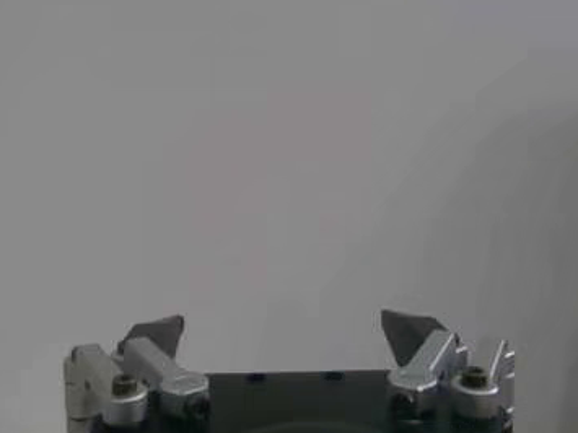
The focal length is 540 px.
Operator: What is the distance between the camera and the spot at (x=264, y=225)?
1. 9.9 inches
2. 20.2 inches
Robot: 2. 20.2 inches
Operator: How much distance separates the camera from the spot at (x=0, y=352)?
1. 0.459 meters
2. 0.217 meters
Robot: 1. 0.459 meters
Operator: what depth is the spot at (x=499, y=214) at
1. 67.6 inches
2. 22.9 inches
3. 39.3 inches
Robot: 2. 22.9 inches
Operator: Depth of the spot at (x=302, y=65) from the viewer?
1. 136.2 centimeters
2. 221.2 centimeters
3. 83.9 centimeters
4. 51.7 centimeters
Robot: 4. 51.7 centimeters
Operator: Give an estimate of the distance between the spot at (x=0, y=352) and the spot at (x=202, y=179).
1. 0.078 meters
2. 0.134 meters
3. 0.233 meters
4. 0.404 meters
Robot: 3. 0.233 meters
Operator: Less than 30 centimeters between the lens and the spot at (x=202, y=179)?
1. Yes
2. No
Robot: 2. No
